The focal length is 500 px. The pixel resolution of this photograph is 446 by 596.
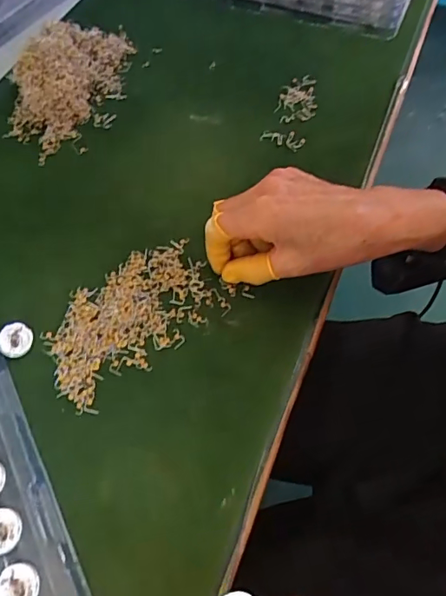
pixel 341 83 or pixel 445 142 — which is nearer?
pixel 341 83

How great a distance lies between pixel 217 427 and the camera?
34.1cm

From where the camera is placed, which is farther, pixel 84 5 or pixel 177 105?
pixel 84 5

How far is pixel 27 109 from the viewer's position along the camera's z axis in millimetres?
457

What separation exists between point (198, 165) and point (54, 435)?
0.259 m

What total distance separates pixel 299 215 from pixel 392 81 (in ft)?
0.854

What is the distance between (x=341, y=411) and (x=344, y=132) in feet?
0.827

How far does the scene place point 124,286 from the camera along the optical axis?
15.12 inches

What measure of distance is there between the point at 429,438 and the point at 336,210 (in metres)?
0.224

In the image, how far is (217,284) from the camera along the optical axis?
38.8cm

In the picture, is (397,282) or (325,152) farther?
(325,152)

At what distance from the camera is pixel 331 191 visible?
350mm

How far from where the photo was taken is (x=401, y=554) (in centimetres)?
42.6

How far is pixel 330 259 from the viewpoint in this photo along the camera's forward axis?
347mm

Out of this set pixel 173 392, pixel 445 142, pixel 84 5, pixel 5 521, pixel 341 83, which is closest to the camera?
pixel 5 521

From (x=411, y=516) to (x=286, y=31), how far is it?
0.488 metres

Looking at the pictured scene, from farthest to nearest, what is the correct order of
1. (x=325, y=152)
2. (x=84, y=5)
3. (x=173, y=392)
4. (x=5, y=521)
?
(x=84, y=5)
(x=325, y=152)
(x=173, y=392)
(x=5, y=521)

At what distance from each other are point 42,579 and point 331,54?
0.523 m

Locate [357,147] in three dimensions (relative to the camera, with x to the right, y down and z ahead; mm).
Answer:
(123, -138, 454)

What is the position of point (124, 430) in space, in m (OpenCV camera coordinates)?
(-0.065, 0.086, 0.338)

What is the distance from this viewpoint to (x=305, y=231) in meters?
0.335

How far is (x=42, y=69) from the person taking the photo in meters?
0.454

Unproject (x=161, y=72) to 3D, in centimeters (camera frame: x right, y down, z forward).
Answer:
(-6.5, -23.9, 51.1)
